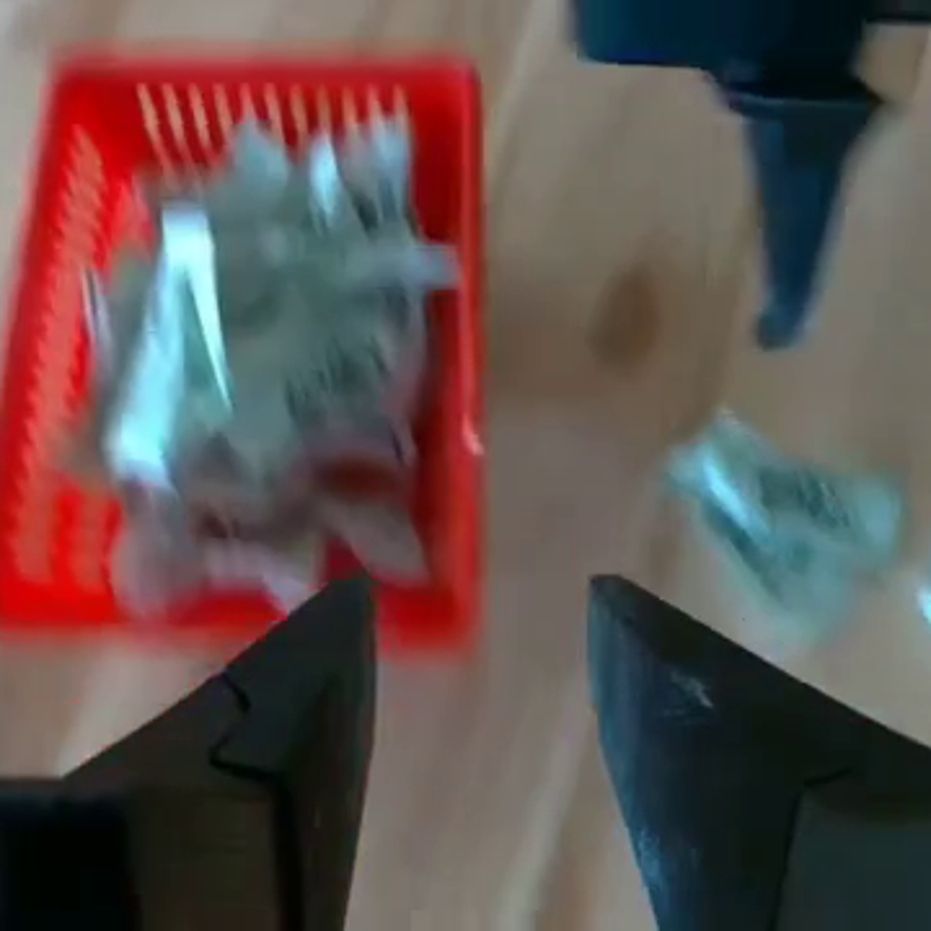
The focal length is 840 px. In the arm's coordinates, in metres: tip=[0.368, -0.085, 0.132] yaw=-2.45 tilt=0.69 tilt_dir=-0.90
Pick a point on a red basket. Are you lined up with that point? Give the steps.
Red basket: pixel (143, 117)
Going straight down, the gripper lands at: (450, 698)
Gap right in the picture ≈ -0.086 m
Gap up in the picture ≈ 0.153 m
Picture right, in the arm's axes = (cos(yaw), sin(yaw)) = (cos(-2.45), sin(-2.45)) = (-0.770, -0.638)
Picture up, in the arm's axes = (-sin(yaw), cos(yaw)) = (0.638, -0.770)
Move = gap right * picture right + gap up * picture up = -0.086 * (-0.770, -0.638) + 0.153 * (0.638, -0.770) = (0.164, -0.063) m
Target = tip + move = (0.368, -0.085) + (0.164, -0.063) = (0.532, -0.148) m
Length of the move = sqrt(0.164^2 + (-0.063)^2) = 0.176 m
Lined up (within 0.02 m)? 0.176 >= 0.02, so no
